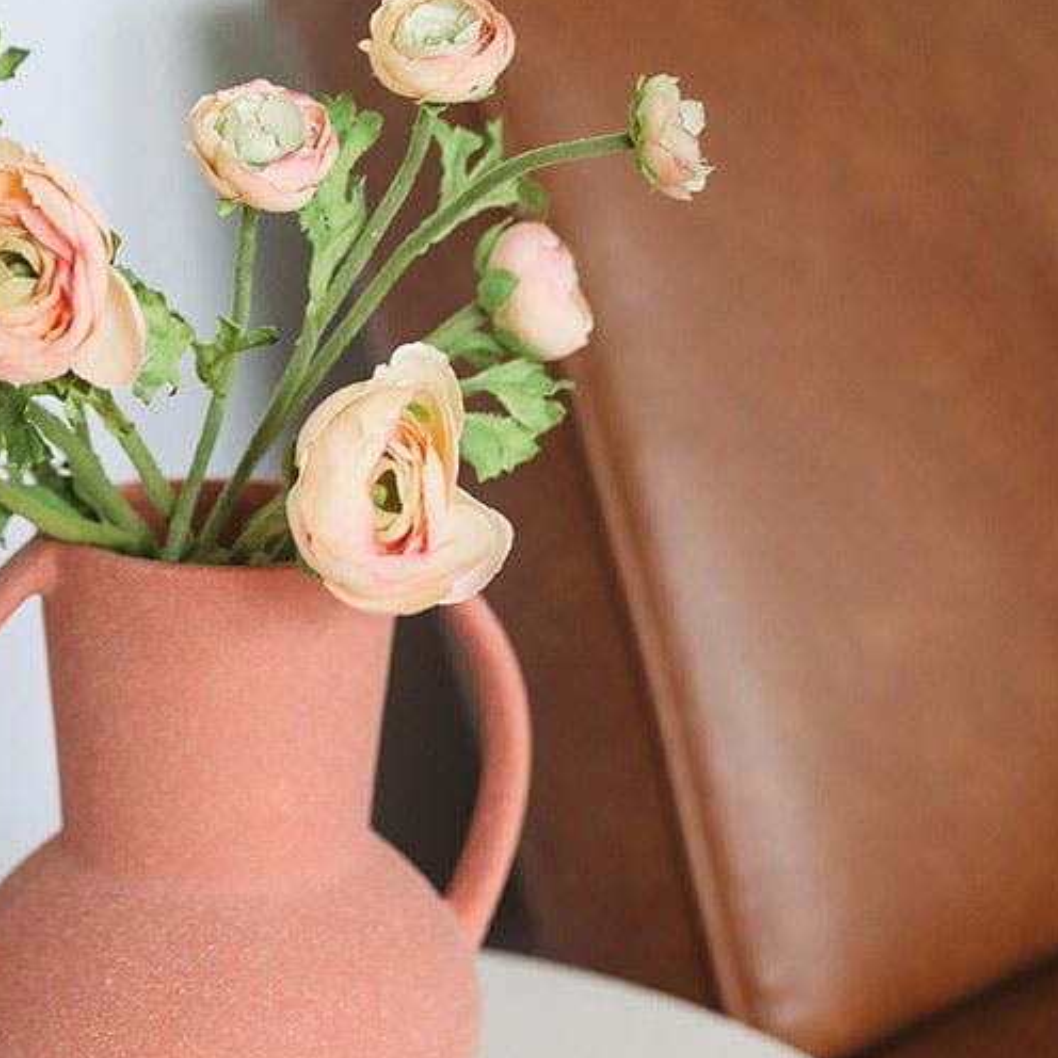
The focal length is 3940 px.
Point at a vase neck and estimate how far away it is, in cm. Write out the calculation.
Pixel: (212, 717)
Opposite edges: (45, 613), (367, 818)
Size in the image = sqrt((367 - 45)^2 + (818 - 613)^2) = 382 px
True size ≈ 10.8 cm
Depth = focal length * true size / size in the image = 3940 * 10.8 / 382 = 111.4 cm
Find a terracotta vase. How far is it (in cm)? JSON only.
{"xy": [214, 918], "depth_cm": 110.8}
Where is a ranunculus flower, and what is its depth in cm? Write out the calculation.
Pixel: (393, 493)
Opposite edges: (378, 367), (408, 613)
Size in the image = sqrt((408 - 378)^2 + (613 - 367)^2) = 248 px
True size ≈ 6.4 cm
Depth = focal length * true size / size in the image = 3940 * 6.4 / 248 = 101.7 cm
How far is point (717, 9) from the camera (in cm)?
146.5
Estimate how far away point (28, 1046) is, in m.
1.109
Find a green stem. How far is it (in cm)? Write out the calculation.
Pixel: (316, 327)
Opposite edges: (203, 551), (434, 111)
Size in the image = sqrt((434 - 203)^2 + (551 - 111)^2) = 497 px
True size ≈ 14.0 cm
Depth = focal length * true size / size in the image = 3940 * 14.0 / 497 = 111.0 cm
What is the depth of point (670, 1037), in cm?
128.8
